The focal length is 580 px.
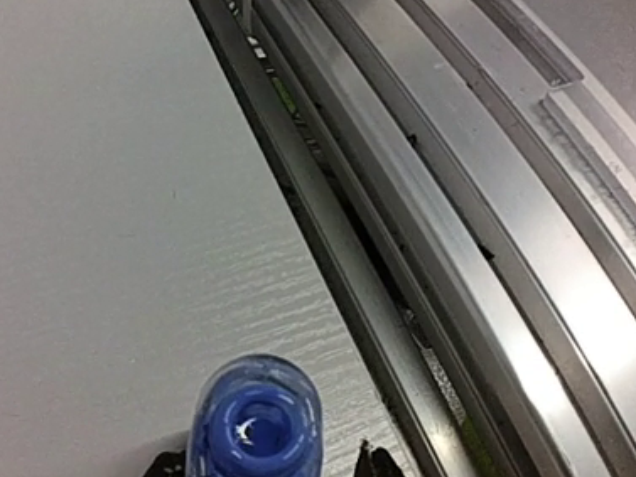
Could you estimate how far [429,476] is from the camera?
117 millimetres

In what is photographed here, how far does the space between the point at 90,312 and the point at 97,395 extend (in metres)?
0.02

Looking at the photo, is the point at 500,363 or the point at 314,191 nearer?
the point at 500,363

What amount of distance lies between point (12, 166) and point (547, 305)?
142 mm

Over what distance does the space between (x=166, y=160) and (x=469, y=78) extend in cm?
9.2

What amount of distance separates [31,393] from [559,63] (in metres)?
0.18

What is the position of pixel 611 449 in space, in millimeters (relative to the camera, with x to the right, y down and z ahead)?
(65, 48, 112)

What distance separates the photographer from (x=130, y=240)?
135 mm

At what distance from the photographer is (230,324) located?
0.421ft

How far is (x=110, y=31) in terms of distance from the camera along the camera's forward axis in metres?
0.17

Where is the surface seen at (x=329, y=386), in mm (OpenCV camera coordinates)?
(3, 33, 124)

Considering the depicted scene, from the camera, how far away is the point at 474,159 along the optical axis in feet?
0.48

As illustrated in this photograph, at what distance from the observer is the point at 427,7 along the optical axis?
0.18 m

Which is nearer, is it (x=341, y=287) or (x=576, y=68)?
(x=341, y=287)

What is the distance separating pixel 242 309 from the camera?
0.429 feet

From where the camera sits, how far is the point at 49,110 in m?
0.15

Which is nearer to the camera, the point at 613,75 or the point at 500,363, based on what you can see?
the point at 500,363

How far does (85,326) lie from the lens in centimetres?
12.2

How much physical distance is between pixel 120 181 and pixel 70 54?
5.6 centimetres

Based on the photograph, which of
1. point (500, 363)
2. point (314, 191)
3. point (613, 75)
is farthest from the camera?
point (613, 75)

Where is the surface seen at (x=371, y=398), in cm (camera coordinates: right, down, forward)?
(1.2, 3.5, 12.4)

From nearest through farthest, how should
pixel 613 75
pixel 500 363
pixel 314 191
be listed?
pixel 500 363, pixel 314 191, pixel 613 75

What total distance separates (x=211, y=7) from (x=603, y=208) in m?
0.14
